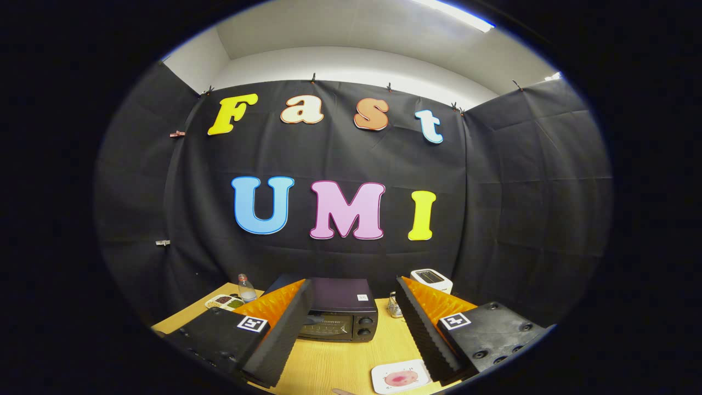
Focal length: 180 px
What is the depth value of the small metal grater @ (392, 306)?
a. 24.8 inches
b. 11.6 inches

a

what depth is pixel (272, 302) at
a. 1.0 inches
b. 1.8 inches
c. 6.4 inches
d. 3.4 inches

d

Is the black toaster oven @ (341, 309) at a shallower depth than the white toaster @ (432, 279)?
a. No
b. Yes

b

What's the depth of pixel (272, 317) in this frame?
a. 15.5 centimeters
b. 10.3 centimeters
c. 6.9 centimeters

c

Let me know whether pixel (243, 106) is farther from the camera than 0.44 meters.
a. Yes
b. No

a

